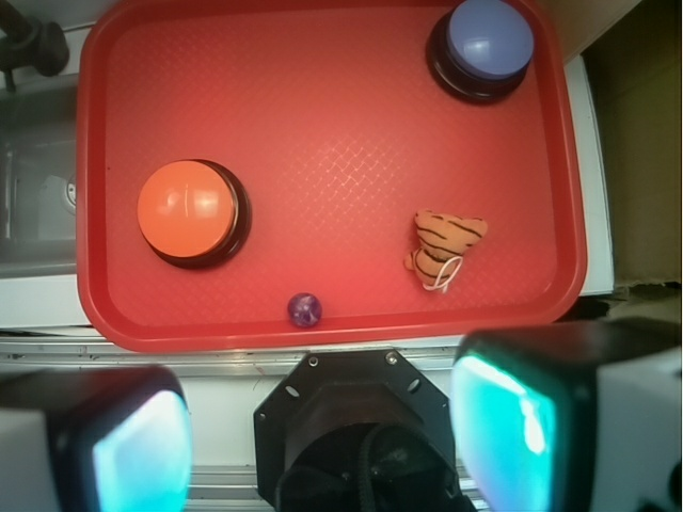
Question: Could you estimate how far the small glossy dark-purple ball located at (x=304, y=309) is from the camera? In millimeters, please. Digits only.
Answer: 262

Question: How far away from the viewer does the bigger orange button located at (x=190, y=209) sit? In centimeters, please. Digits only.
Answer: 24.4

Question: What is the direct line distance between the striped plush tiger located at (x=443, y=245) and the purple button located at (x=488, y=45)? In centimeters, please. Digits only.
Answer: 16.1

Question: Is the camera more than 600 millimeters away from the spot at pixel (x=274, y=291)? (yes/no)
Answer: no

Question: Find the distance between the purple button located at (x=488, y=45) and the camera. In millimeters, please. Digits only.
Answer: 259

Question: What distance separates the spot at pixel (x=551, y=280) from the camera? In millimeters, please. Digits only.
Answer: 282

